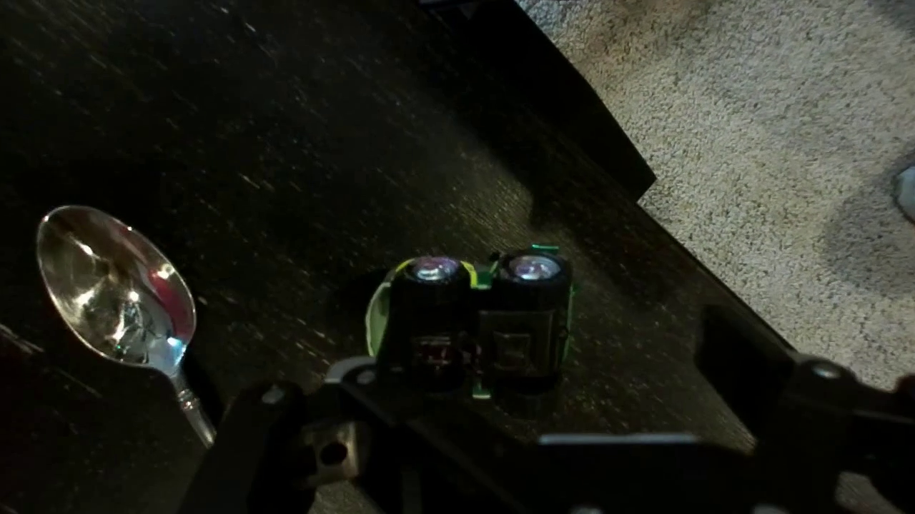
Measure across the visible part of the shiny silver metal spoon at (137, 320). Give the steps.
Real span ~ 4.2 cm
Opposite edges: (102, 356), (181, 277)
Span in the image = sqrt((181 - 102)**2 + (356 - 277)**2) = 112 px
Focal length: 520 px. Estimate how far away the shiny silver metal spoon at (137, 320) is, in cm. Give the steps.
Distance = focal length * real span / span in the image = 520 * 4.2 / 112 = 19.5 cm
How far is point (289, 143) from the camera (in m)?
0.228
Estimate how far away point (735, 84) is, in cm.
72.7
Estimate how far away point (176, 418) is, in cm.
21.8
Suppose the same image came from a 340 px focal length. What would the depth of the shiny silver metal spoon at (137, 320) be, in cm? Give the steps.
Distance = focal length * real span / span in the image = 340 * 4.2 / 112 = 12.8 cm
